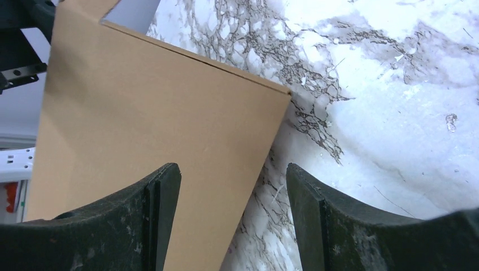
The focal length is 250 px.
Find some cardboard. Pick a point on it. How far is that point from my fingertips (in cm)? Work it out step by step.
Where the fingertips would meet: pixel (232, 168), depth ≈ 14.9 cm
Cardboard: pixel (148, 105), depth ≈ 22.9 cm
Ahead = object depth - fingertip depth = 22.9 - 14.9 = 8.0 cm
Right of the fingertips ≈ -8.1 cm
Down from the fingertips ≈ -4.8 cm
Total distance = √(ahead² + right² + down²) = √(8.0² + (-8.1)² + (-4.8)²) = 12.4 cm
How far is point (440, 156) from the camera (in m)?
0.166
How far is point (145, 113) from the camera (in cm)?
23.1
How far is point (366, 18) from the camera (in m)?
0.212
